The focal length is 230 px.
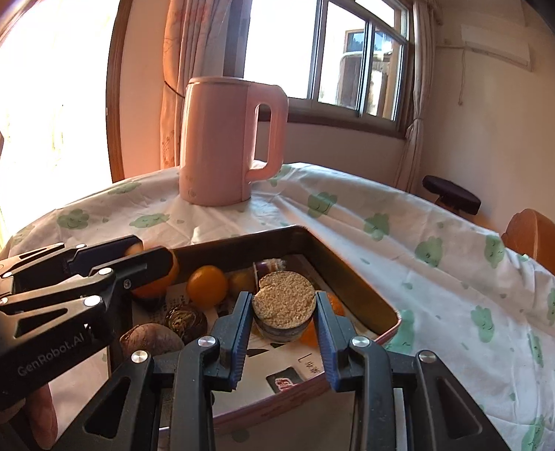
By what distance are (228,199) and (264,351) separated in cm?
27.4

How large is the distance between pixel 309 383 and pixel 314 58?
1577 mm

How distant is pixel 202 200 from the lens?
0.367 m

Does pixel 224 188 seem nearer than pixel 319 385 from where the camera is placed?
No

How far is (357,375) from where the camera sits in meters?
0.060

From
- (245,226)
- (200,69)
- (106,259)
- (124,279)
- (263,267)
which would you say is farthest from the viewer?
(200,69)

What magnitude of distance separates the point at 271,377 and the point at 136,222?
0.992 feet

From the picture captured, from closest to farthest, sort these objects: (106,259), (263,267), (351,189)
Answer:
(106,259) < (263,267) < (351,189)

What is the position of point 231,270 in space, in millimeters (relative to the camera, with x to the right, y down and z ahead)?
(-47, 47, 229)

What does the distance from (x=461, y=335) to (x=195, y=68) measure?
108.1 centimetres

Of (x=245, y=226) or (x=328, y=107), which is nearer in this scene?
(x=245, y=226)

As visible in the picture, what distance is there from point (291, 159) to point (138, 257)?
1.313 metres

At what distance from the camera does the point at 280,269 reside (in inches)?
7.87

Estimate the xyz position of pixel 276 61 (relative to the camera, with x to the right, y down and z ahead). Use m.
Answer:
(-0.013, -0.966, 1.080)

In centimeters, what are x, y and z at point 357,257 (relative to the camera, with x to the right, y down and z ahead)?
(9.9, 3.8, 26.6)

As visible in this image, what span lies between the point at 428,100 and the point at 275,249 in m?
2.381

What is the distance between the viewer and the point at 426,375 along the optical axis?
0.164ft

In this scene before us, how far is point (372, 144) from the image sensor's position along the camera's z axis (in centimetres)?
167.7

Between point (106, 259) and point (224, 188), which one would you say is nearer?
point (106, 259)

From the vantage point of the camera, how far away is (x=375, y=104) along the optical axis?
1.635m

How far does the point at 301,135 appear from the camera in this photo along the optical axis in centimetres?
130.1

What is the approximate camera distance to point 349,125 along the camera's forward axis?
1.460 meters

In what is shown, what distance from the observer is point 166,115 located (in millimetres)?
790
